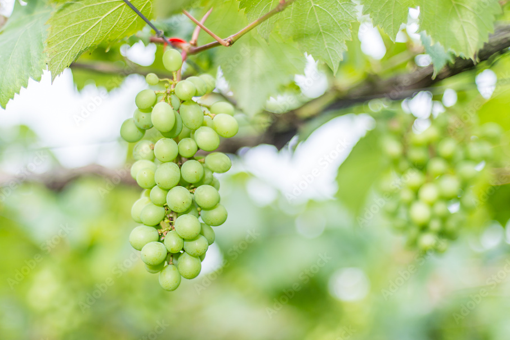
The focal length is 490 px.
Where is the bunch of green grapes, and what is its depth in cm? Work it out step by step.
Pixel: (178, 173)
Endpoints: (173, 289), (179, 54)
Size in the image = sqrt((179 - 173)^2 + (289 - 54)^2) = 235 px
True size ≈ 17.0 cm
Distance = focal length * true size / size in the image = 490 * 17.0 / 235 = 35.4 cm
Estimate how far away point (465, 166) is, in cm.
51.7
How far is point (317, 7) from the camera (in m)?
0.358
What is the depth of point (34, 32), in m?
0.393
